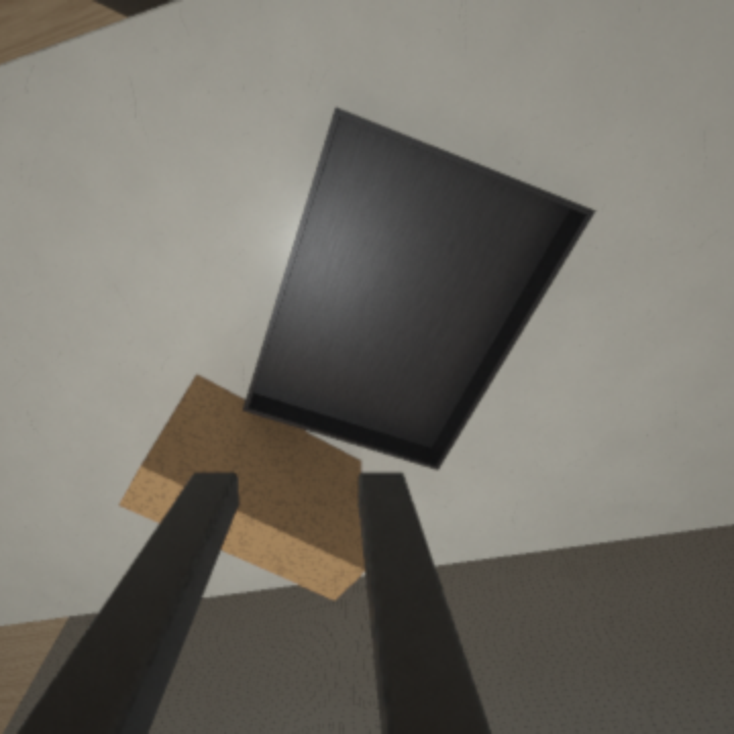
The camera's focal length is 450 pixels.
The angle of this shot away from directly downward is 28 deg.
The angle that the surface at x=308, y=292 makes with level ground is 0 deg.
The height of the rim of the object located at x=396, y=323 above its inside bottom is 31 mm.
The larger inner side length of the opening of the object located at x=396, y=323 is 272 mm.
